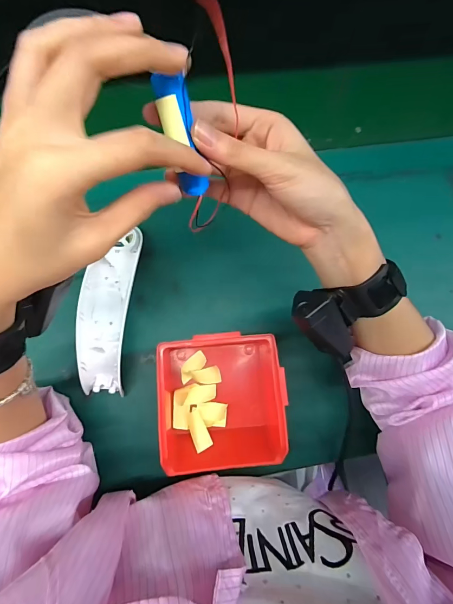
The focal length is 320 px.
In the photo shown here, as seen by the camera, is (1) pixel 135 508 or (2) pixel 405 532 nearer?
(2) pixel 405 532

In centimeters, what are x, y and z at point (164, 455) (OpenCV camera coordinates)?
(-5.9, 14.6, 30.7)

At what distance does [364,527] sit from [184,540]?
133mm

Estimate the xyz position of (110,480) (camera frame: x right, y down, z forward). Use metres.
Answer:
(-0.126, 0.195, 0.350)

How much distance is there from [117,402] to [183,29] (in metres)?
0.728

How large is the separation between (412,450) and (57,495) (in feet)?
0.955

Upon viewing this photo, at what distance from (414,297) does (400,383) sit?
255 mm

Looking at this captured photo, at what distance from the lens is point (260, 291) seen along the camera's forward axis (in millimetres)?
388

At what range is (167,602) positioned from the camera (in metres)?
0.176

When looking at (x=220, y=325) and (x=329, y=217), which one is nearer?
(x=329, y=217)

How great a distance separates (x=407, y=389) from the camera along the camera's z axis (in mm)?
297

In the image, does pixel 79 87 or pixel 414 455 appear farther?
pixel 414 455

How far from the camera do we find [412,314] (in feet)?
0.947

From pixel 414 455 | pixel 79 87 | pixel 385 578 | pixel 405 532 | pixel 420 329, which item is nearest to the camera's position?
pixel 79 87

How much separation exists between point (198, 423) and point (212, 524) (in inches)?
4.33

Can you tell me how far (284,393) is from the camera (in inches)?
12.59

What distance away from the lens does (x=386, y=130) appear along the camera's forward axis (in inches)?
20.07

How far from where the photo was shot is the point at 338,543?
0.239 meters

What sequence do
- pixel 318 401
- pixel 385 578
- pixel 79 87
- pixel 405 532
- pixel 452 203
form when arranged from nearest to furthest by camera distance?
pixel 79 87 → pixel 385 578 → pixel 405 532 → pixel 318 401 → pixel 452 203

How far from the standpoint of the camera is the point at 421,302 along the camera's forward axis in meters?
0.490

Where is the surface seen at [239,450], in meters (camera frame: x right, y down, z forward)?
(0.014, 0.163, 0.354)

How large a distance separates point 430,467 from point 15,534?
0.998ft

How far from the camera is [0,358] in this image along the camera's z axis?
204 millimetres
